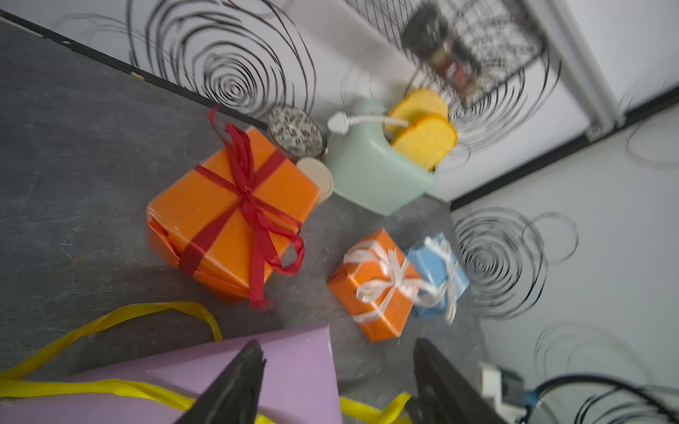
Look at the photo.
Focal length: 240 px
To end up at the dark red bow located at 248,178, should the smaller orange cube located at 380,329 be nudged left or right? Answer: Left
In image terms, is the needed movement of the looped bow located at 366,251 to the left or to the right to align it with the gripper? Answer: Left
The smaller orange cube located at 380,329 won't move. To reach it, does the dark red bow located at 248,178 go up or down in the image? Answer: Down
